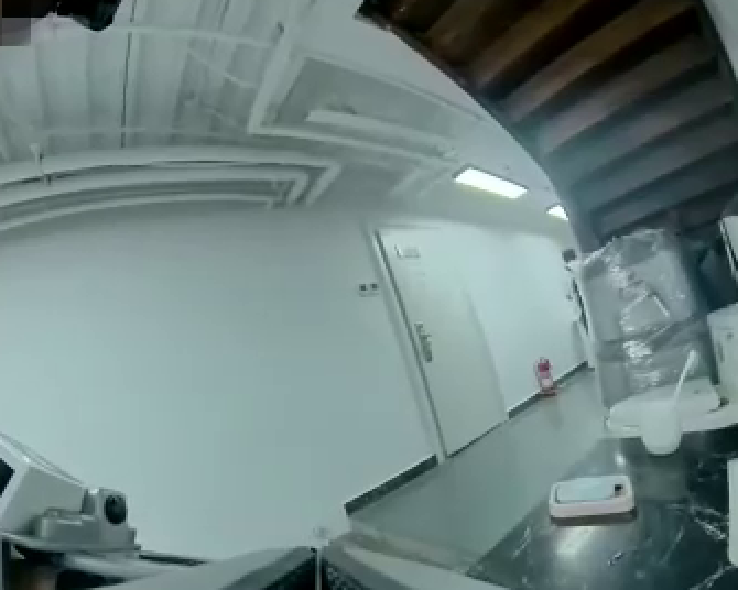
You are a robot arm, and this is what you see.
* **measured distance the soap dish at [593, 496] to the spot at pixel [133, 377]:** 6.4 feet
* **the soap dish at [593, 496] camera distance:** 1.2 feet
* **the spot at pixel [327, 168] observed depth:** 7.7 feet
